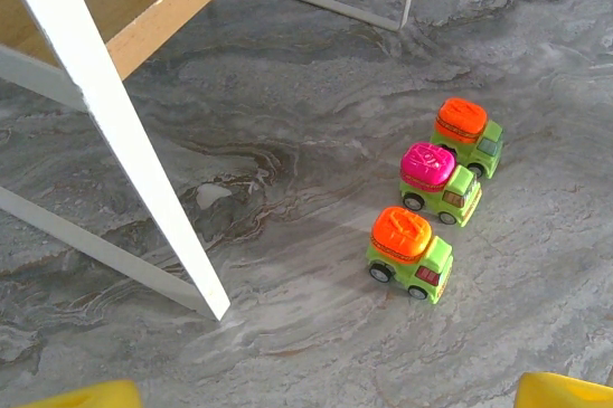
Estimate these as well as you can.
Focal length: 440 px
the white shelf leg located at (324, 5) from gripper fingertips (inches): 14.7
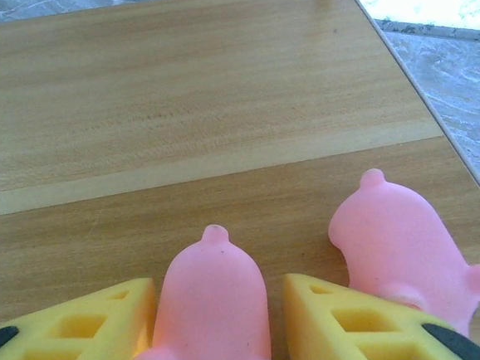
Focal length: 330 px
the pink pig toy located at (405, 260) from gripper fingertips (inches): 2.0
